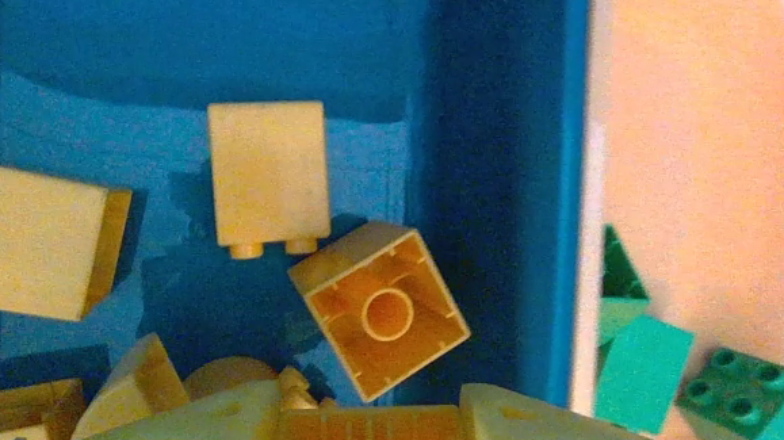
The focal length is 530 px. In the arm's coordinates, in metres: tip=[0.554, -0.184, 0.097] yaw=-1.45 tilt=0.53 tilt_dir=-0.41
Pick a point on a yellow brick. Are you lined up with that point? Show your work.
Yellow brick: pixel (268, 145)
Where the gripper would land: (370, 409)
Offset right in the image ≈ -0.012 m
Offset up in the image ≈ 0.053 m
Image right, in the arm's axes = (cos(yaw), sin(yaw)) = (cos(-1.45), sin(-1.45)) = (0.121, -0.993)
Image up, in the arm's axes = (-sin(yaw), cos(yaw)) = (0.993, 0.121)
Move = offset right * image right + offset up * image up = -0.012 * (0.121, -0.993) + 0.053 * (0.993, 0.121) = (0.051, 0.018) m
New position = tip + move = (0.554, -0.184) + (0.051, 0.018) = (0.605, -0.166) m
Length of the move = sqrt(0.051^2 + 0.018^2) = 0.054 m
Lined up (within 0.02 m)? 0.054 >= 0.02, so no
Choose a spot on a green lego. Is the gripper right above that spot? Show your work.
Green lego: pixel (647, 358)
Where the gripper would land: (370, 409)
Offset right in the image ≈ 0.116 m
Offset up in the image ≈ -0.016 m (as if seen from straight overhead; perspective puts the point's pixel above the landing spot)
Image right, in the arm's axes = (cos(yaw), sin(yaw)) = (cos(-1.45), sin(-1.45)) = (0.121, -0.993)
Image up, in the arm's axes = (-sin(yaw), cos(yaw)) = (0.993, 0.121)
Move = offset right * image right + offset up * image up = 0.116 * (0.121, -0.993) + (-0.016) * (0.993, 0.121) = (-0.002, -0.117) m
New position = tip + move = (0.554, -0.184) + (-0.002, -0.117) = (0.552, -0.301) m
Length of the move = sqrt((-0.002)^2 + (-0.117)^2) = 0.117 m
Lined up (within 0.02 m)? 0.117 >= 0.02, so no
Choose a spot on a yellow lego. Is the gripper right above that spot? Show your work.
Yellow lego: pixel (25, 243)
Where the gripper would land: (370, 409)
Offset right in the image ≈ -0.067 m
Offset up in the image ≈ 0.027 m
Image right, in the arm's axes = (cos(yaw), sin(yaw)) = (cos(-1.45), sin(-1.45)) = (0.121, -0.993)
Image up, in the arm's axes = (-sin(yaw), cos(yaw)) = (0.993, 0.121)
Move = offset right * image right + offset up * image up = -0.067 * (0.121, -0.993) + 0.027 * (0.993, 0.121) = (0.019, 0.070) m
New position = tip + move = (0.554, -0.184) + (0.019, 0.070) = (0.573, -0.114) m
Length of the move = sqrt(0.019^2 + 0.070^2) = 0.073 m
Lined up (within 0.02 m)? 0.073 >= 0.02, so no
